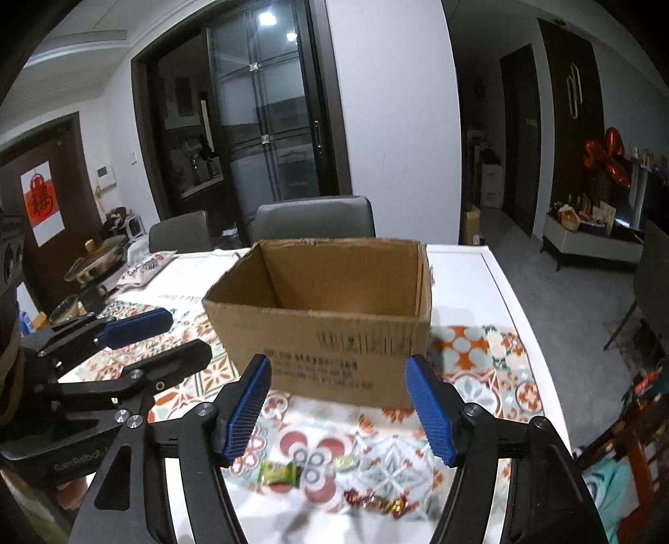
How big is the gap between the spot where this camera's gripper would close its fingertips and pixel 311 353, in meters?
0.122

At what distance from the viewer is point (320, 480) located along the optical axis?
0.720 ft

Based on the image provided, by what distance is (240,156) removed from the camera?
4.708 ft

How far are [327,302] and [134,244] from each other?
0.747 m

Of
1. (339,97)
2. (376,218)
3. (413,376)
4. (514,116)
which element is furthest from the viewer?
(514,116)

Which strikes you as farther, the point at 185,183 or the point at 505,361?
the point at 185,183

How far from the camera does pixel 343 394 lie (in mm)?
282

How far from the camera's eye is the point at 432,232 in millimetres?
1386

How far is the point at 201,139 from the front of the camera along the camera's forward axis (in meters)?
2.585

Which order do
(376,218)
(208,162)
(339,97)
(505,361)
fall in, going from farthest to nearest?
(208,162) → (376,218) → (339,97) → (505,361)

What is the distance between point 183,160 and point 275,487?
3.203 meters

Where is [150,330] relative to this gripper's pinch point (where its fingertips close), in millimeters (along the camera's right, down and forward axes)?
(-132, -7, 14)

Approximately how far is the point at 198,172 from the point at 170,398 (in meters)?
3.165

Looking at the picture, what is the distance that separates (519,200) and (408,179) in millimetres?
2110

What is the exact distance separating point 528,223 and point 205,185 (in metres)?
3.408

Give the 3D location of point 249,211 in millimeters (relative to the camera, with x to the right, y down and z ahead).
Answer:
(-624, -537, 1676)

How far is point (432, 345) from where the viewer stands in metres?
0.359

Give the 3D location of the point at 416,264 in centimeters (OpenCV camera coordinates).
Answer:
(10.0, -3.1, 32.1)

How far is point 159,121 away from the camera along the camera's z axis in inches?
54.50

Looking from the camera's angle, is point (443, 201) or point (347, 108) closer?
point (347, 108)

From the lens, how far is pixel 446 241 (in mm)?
1395

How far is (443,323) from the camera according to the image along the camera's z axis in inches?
15.51

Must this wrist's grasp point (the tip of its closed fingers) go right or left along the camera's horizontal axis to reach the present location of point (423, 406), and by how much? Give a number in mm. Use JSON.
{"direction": "right", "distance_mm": 33}

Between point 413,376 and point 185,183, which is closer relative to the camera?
point 413,376

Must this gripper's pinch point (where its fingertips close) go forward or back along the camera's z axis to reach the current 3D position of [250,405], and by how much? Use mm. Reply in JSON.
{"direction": "back", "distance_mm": 41}

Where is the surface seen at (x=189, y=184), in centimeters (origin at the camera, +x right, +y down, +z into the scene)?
(-174.3, -121.0, 247.9)

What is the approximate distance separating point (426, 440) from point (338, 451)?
10.0cm
